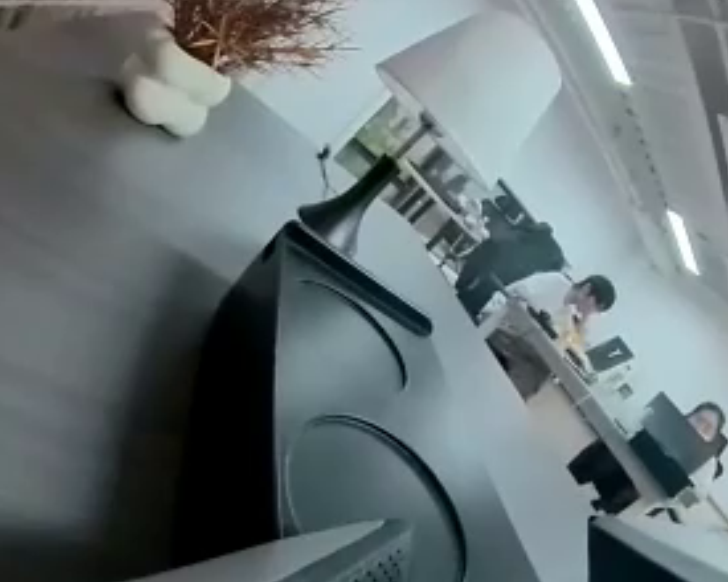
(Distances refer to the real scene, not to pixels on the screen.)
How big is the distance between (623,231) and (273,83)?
3853 millimetres

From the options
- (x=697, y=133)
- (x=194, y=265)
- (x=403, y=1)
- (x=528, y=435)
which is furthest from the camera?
(x=403, y=1)

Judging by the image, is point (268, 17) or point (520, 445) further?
point (520, 445)

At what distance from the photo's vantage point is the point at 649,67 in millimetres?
2318

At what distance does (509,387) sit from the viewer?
64.0cm

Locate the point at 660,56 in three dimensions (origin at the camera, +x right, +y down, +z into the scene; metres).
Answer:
(1.993, -1.774, 2.125)

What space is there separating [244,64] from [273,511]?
43.0 cm

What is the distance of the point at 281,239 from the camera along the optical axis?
0.806 feet

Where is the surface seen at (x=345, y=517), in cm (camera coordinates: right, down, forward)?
(-0.9, 7.5, 12.6)

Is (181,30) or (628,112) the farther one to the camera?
(628,112)

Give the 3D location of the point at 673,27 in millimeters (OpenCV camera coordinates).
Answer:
(1788, -1734, 1750)

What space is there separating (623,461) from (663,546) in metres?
1.478

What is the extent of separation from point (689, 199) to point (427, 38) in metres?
4.085

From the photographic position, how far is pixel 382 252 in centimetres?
70.3

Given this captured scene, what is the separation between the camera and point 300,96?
333.1 cm

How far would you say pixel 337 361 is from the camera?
0.656ft

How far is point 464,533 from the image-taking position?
0.156 meters

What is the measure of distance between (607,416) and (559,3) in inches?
123.42

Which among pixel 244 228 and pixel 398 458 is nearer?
pixel 398 458

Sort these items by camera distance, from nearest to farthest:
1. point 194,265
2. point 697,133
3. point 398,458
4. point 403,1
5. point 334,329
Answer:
point 398,458, point 334,329, point 194,265, point 697,133, point 403,1

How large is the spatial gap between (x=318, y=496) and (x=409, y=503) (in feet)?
0.148

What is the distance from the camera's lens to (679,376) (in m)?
3.126

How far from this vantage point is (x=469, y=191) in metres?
3.501
